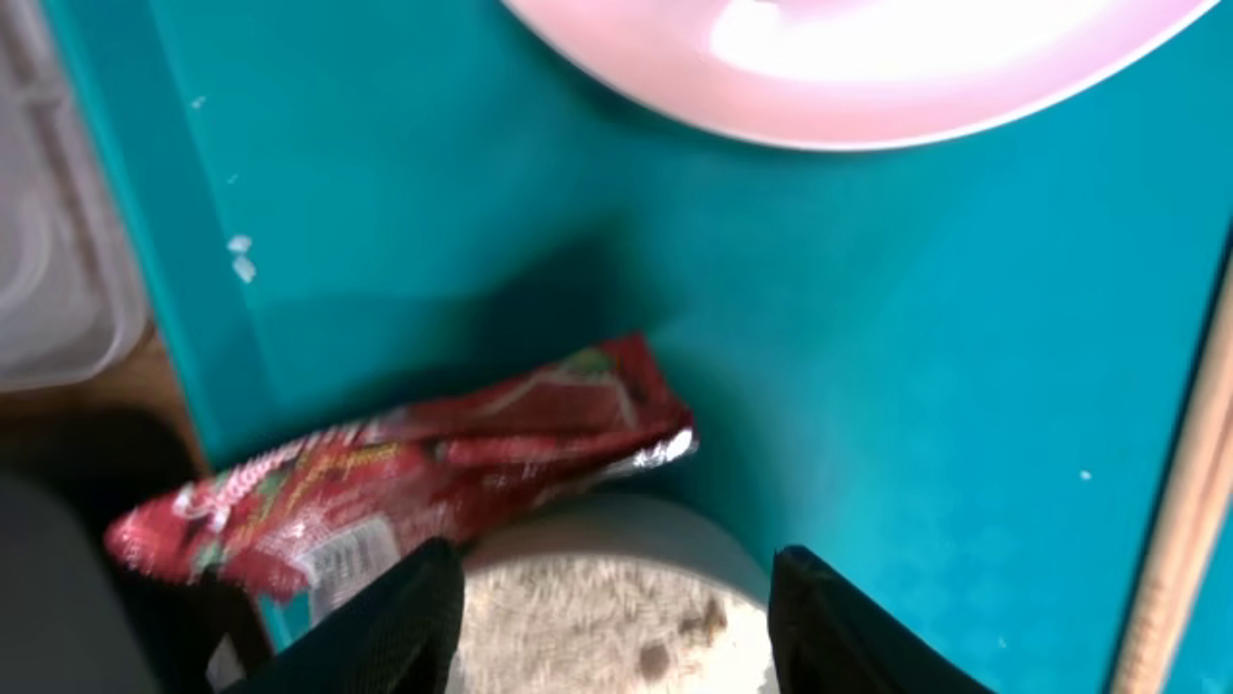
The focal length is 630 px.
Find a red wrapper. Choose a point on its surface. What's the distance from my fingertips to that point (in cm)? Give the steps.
Where the fingertips would meet: pixel (612, 570), depth ≈ 9.5 cm
Red wrapper: pixel (305, 519), depth ≈ 14.7 cm
Forward = object depth − fingertip depth = 14.7 − 9.5 = 5.2 cm
Right of the fingertips ≈ -7.3 cm
Down from the fingertips ≈ 0.7 cm
Total distance = √(forward² + right² + down²) = √(5.2² + (-7.3)² + 0.7²) = 9.0 cm
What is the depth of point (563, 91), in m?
0.144
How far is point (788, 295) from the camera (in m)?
0.157
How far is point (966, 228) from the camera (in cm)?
14.8
